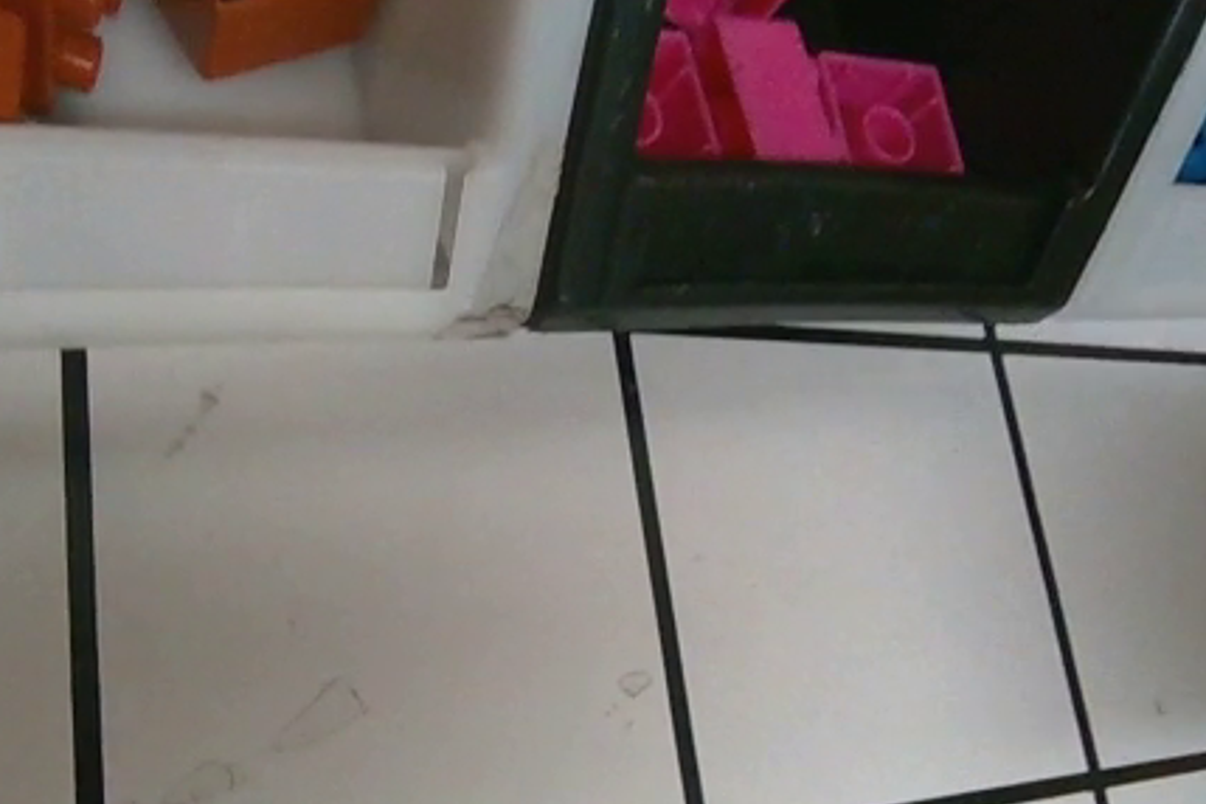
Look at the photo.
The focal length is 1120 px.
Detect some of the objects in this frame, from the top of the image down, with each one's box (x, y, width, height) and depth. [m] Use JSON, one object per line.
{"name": "pink toy brick", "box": [694, 17, 149, 146], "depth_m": 0.206}
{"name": "pink toy brick", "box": [638, 28, 82, 132], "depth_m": 0.207}
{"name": "pink toy brick", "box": [818, 53, 146, 121], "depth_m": 0.224}

